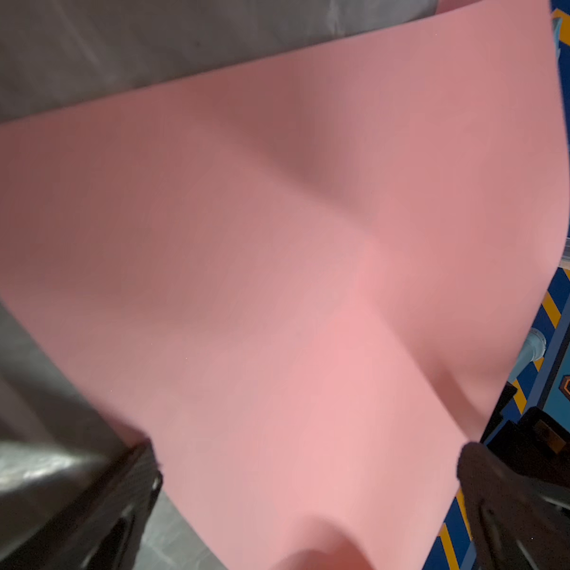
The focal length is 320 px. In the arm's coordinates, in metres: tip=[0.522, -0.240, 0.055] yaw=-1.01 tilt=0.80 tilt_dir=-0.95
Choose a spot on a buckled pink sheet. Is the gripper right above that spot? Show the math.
Buckled pink sheet: at (282, 271)
Where the gripper would land: (251, 407)
Offset right in the picture: about 0.016 m
Offset up in the picture: about 0.044 m
Picture right, in the arm's axes = (cos(yaw), sin(yaw)) = (cos(-1.01), sin(-1.01)) = (0.532, -0.847)
Picture up, in the arm's axes = (-sin(yaw), cos(yaw)) = (0.847, 0.532)
Move = offset right * picture right + offset up * picture up = 0.016 * (0.532, -0.847) + 0.044 * (0.847, 0.532) = (0.046, 0.010) m
New position = tip + move = (0.522, -0.240) + (0.046, 0.010) = (0.568, -0.230) m
Length of the move = sqrt(0.046^2 + 0.010^2) = 0.047 m
Lined up (within 0.02 m)? 0.047 >= 0.02, so no
